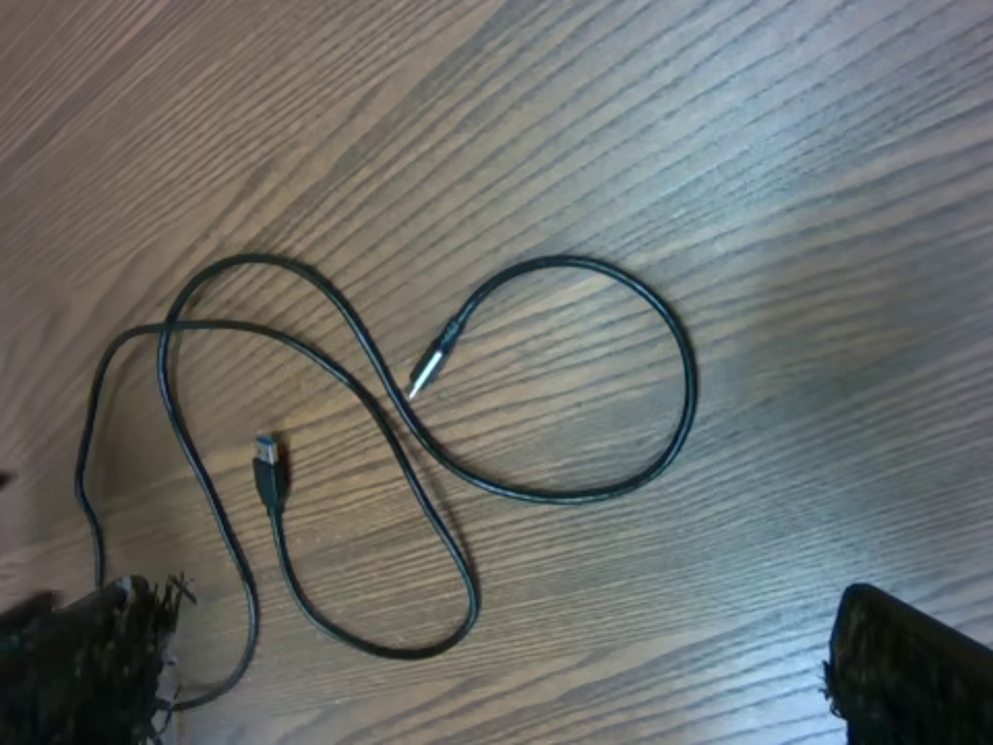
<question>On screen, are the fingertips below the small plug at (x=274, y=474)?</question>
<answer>yes</answer>
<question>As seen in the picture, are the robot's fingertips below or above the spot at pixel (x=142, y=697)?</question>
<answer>above</answer>
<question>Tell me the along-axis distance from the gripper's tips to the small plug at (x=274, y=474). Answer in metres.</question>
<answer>0.233 m</answer>
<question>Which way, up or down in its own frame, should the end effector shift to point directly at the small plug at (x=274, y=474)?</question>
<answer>down</answer>
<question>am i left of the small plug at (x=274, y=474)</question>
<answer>no</answer>
